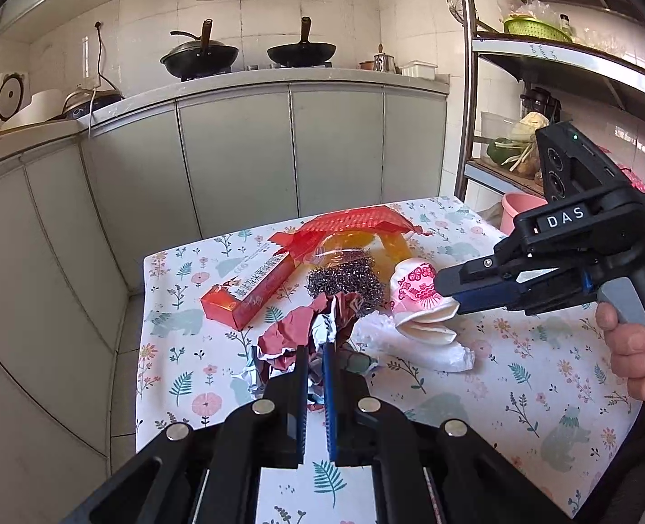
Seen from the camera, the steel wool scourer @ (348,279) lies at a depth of 0.24m.
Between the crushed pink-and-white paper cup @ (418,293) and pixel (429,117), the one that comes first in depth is the crushed pink-and-white paper cup @ (418,293).
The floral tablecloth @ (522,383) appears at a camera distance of 0.17m.
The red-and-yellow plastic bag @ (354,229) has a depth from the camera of 0.22m.
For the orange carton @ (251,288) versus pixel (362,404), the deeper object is the orange carton @ (251,288).
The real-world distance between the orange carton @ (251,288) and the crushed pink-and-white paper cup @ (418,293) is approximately 0.14m.
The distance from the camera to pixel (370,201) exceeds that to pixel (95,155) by 0.57m.
